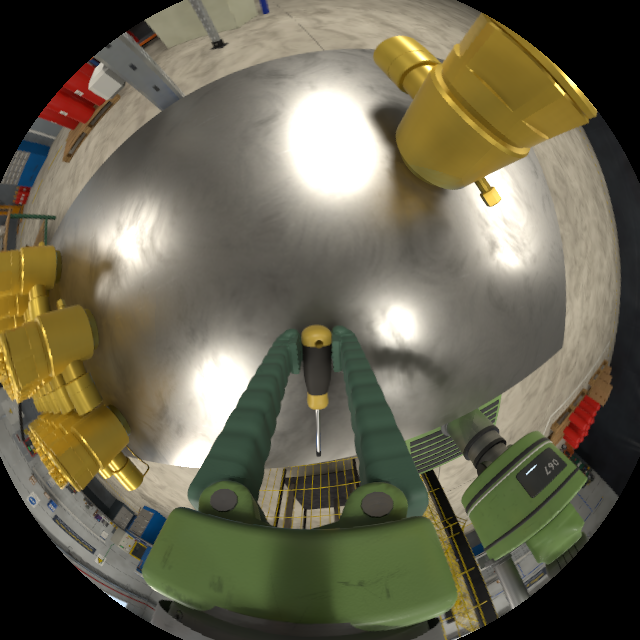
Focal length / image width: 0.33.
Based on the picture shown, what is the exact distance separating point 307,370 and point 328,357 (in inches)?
1.06

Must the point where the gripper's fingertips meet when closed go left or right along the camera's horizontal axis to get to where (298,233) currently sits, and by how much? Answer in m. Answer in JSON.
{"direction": "left", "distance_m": 0.020}

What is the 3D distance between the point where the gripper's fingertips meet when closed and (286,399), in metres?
0.096

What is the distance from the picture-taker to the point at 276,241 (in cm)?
22.4

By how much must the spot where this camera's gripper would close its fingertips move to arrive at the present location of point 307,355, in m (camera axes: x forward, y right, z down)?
(-0.016, -0.009, 0.008)

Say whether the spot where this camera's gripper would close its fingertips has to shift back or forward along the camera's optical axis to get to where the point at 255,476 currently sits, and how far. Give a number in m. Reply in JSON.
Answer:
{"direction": "back", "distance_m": 0.162}

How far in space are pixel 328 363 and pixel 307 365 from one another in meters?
0.023

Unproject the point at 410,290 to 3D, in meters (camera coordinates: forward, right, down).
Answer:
(0.235, 0.109, -0.036)

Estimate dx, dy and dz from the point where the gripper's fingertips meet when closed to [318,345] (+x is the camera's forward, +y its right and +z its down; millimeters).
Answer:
(-13, 3, -3)

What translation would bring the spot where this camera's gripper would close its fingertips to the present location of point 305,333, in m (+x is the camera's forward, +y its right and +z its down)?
(-0.017, -0.011, -0.016)

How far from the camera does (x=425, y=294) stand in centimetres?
23.6

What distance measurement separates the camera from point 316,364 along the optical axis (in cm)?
21.7

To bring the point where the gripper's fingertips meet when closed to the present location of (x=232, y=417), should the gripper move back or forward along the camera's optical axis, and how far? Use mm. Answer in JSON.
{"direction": "back", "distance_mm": 141}

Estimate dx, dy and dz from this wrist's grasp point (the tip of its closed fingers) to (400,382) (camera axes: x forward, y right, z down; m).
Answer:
(0.030, 0.113, 0.055)

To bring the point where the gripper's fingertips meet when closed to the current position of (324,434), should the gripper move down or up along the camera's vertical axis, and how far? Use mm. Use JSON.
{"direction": "down", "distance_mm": 142}

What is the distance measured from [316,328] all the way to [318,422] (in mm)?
133

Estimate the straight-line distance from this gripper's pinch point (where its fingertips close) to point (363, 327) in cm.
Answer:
6.1

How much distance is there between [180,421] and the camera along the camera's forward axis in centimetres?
28.6

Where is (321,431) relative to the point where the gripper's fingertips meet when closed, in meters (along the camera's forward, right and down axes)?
(0.048, 0.006, 0.136)

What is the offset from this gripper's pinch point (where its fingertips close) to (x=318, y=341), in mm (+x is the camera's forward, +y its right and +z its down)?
(-3, 2, -6)
